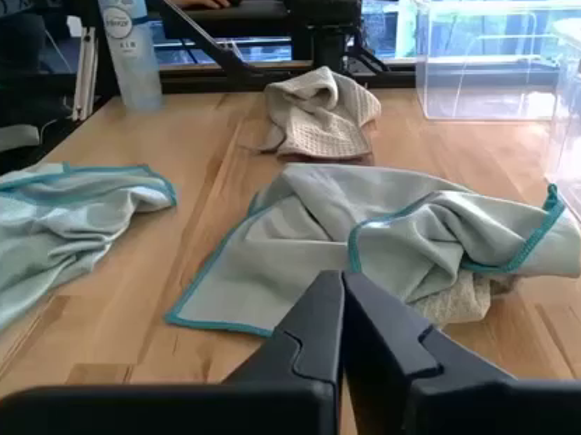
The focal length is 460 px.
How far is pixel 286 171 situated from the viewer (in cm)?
40.7

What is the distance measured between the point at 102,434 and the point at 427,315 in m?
0.277

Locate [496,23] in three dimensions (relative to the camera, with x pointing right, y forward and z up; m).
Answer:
(0.249, 0.534, 0.235)

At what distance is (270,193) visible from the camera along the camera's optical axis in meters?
0.417

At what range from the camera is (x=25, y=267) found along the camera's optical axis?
34.5 centimetres

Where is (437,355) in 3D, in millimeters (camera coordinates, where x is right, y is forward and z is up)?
(21, 65, -20)

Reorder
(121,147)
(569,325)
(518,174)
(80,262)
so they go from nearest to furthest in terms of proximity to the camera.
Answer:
(569,325), (80,262), (518,174), (121,147)

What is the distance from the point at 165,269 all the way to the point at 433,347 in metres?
0.327

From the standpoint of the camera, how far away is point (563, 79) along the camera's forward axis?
16.00 inches

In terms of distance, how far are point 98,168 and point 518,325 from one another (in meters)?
0.424

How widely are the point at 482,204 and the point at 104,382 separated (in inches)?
10.79

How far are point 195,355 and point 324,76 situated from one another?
0.444 metres

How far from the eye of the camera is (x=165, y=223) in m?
0.428

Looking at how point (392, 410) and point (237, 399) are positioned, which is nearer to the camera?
point (237, 399)

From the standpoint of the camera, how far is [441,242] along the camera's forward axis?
30.3 cm

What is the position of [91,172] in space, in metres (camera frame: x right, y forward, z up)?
(-0.205, 0.470, 0.046)

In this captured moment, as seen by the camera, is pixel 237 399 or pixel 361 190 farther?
pixel 361 190

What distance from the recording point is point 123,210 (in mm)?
393

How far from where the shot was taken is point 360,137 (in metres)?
0.553

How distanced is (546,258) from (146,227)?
0.328m

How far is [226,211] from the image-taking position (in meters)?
0.440

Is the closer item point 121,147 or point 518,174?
point 518,174

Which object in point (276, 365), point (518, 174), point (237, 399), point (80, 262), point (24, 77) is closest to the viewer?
point (237, 399)
